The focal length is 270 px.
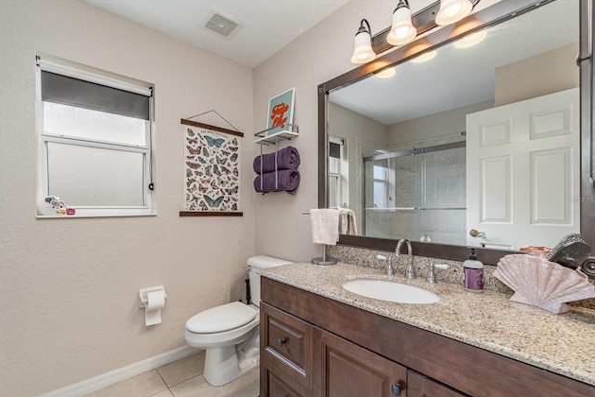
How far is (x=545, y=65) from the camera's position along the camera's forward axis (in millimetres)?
1034

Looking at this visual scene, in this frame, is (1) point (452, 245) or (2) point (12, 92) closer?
(1) point (452, 245)

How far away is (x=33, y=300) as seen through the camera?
5.10 ft

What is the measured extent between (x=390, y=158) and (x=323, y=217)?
54 centimetres

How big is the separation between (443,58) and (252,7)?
4.08 feet

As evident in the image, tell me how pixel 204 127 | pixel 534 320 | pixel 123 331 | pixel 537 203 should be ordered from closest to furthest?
pixel 534 320 < pixel 537 203 < pixel 123 331 < pixel 204 127

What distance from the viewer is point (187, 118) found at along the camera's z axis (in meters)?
2.14

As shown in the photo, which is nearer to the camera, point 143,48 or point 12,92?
point 12,92

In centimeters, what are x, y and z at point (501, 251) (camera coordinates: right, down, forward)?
(84, 22, 109)

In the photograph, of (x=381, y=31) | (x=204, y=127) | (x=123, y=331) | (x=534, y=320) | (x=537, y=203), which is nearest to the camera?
(x=534, y=320)

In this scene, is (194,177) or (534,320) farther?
(194,177)

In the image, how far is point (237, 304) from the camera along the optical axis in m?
2.03

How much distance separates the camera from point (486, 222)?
3.79 ft

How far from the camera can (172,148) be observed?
2.06 m

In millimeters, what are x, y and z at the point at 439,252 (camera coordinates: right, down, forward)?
(679, 260, 1267)

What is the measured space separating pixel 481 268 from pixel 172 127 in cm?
215

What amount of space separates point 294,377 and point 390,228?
0.90 metres

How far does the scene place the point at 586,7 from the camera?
0.95 m

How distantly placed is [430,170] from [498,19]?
680 millimetres

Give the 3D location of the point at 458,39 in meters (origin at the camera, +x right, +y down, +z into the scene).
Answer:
(0.76, -0.75, 1.25)

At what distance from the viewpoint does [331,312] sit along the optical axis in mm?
1092

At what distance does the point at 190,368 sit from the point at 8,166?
1.72 metres

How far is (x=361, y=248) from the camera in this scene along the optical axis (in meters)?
1.61
